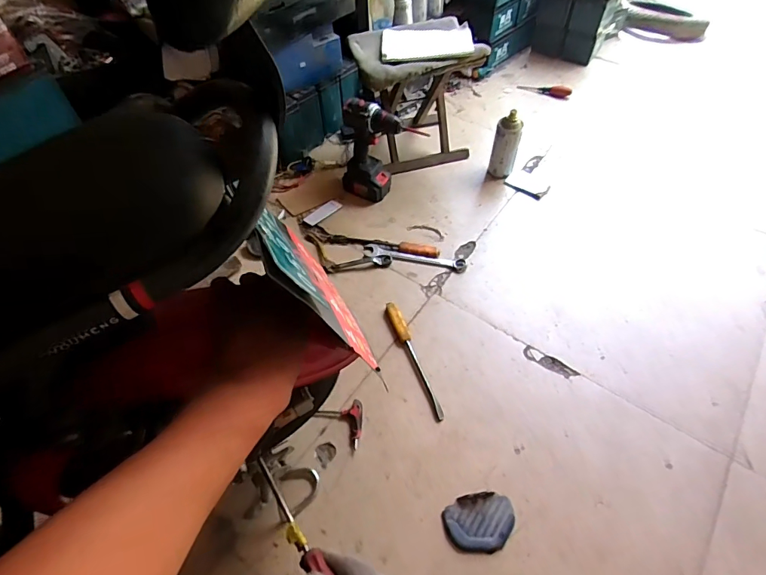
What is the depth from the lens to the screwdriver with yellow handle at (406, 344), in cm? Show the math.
Opposite edges: (387, 303), (444, 418)
Physical size across the line of sight ≈ 24.7 cm
Apparent size = √((444 - 387)² + (418 - 303)²) = 128 px
Focal length ≈ 440 px
Distance = focal length × physical size / apparent size = 440 × 24.7 / 128 = 84.9 cm
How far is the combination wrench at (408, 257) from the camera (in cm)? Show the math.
Opposite edges: (364, 249), (467, 267)
Physical size across the line of sight ≈ 23.9 cm
Apparent size = √((467 - 364)² + (267 - 249)²) = 105 px
Distance = focal length × physical size / apparent size = 440 × 23.9 / 105 = 100.2 cm
